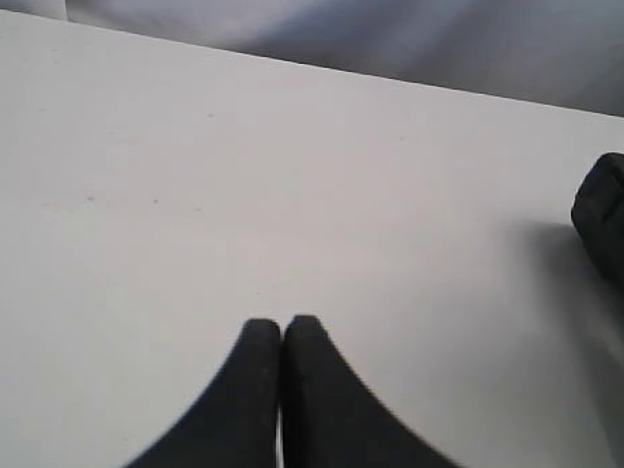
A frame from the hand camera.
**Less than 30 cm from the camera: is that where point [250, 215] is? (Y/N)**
N

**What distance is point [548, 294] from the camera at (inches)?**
That's 17.2 in.

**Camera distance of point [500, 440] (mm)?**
It's about 337 mm away.

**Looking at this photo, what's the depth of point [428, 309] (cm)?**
Depth: 40.6 cm.

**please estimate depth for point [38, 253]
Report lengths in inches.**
Its depth is about 15.4 in.

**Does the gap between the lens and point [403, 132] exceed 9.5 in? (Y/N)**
Y

